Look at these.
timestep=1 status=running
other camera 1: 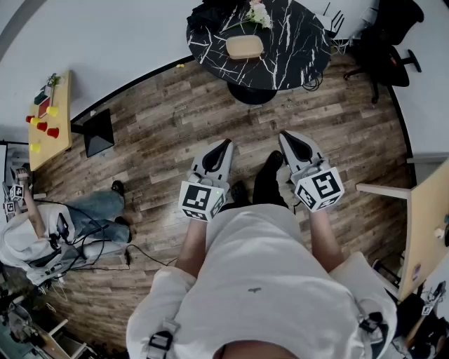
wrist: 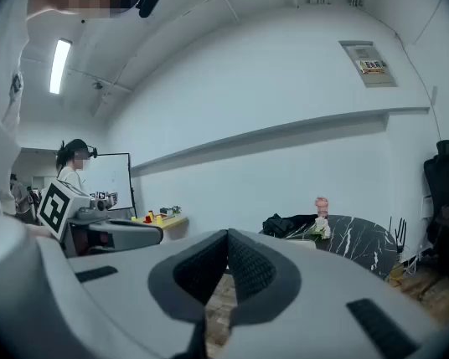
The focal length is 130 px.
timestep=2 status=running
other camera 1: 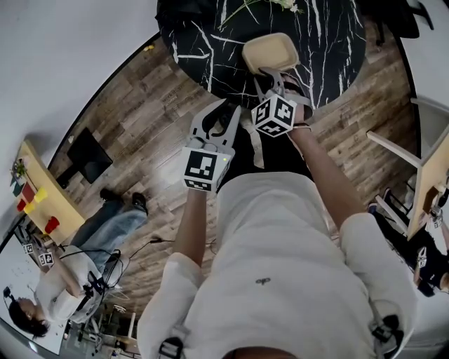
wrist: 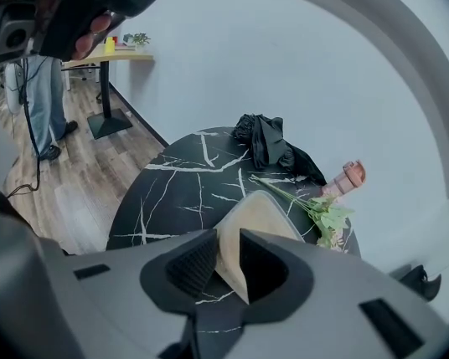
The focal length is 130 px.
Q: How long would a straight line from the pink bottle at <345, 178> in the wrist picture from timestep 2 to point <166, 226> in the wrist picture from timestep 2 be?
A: ~21.1 inches
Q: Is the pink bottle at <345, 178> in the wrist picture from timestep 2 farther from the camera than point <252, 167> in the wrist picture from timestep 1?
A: No
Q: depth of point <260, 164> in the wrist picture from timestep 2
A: ~11.9 inches
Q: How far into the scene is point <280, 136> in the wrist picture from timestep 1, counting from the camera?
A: ~37.7 inches
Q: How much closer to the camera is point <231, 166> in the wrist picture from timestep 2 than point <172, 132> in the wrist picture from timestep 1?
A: 41.6 inches
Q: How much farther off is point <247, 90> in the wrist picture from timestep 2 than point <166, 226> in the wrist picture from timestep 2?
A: ~13.5 inches
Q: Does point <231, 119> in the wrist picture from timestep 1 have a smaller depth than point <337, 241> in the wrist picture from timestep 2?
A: No
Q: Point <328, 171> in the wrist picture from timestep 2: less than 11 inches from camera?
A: No
